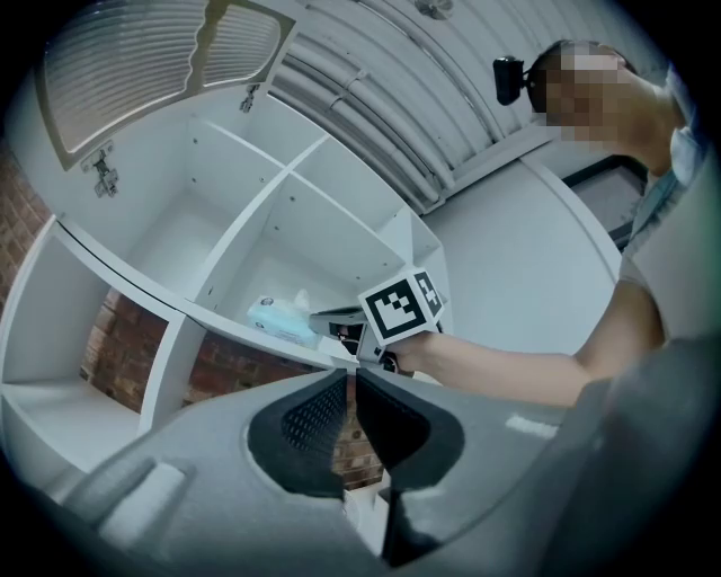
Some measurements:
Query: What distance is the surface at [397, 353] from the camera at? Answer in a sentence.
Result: It's roughly 20.5 cm from the lens.
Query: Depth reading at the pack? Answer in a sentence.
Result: It's about 26.8 cm away.
